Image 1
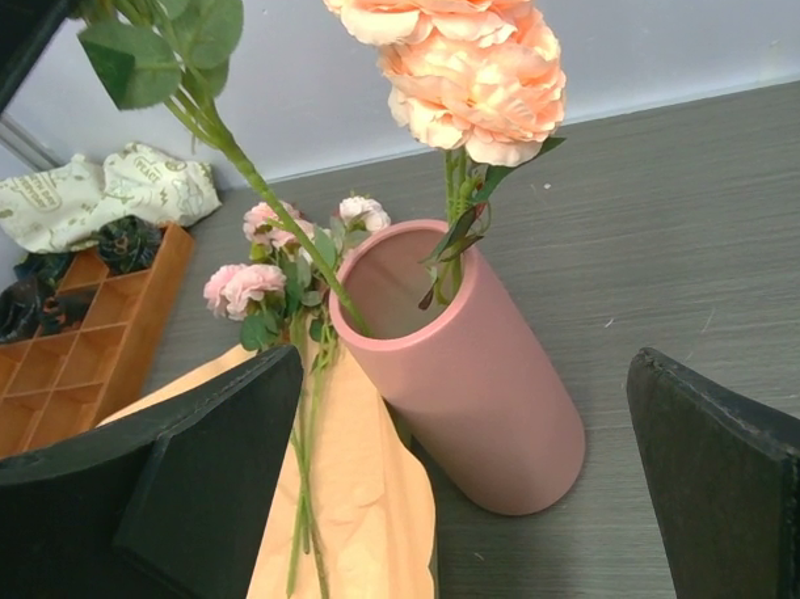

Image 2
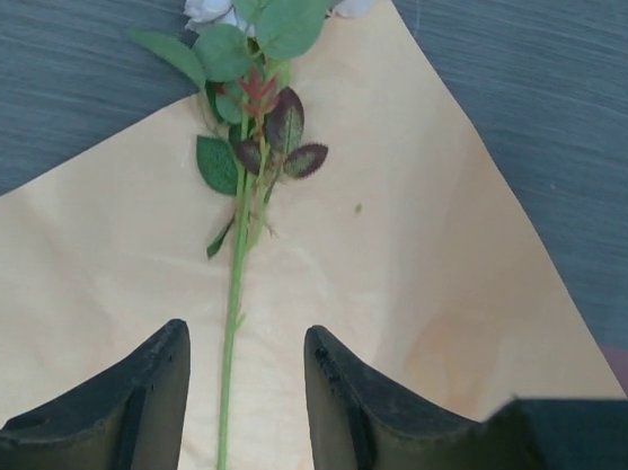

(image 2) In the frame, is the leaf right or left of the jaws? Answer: left
